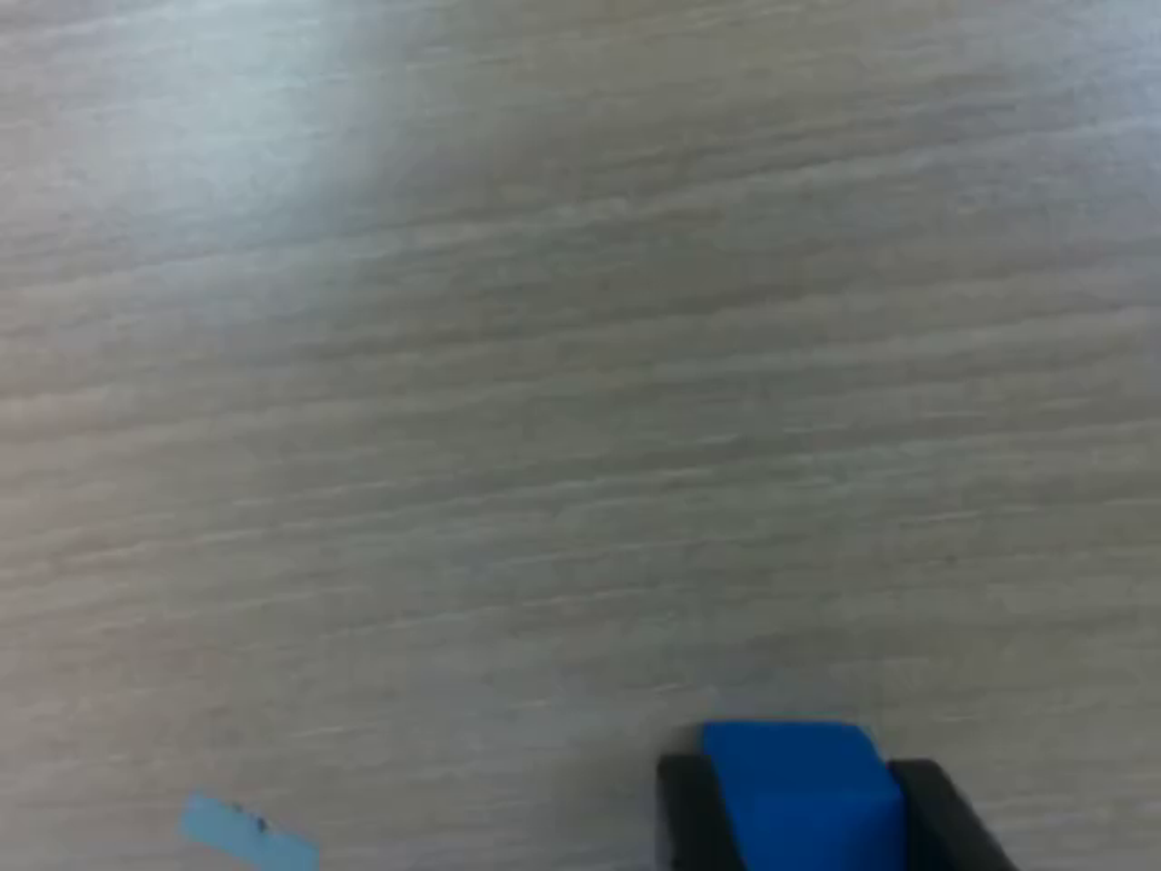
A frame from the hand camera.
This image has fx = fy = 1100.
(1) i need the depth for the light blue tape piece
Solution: ~18.2 cm
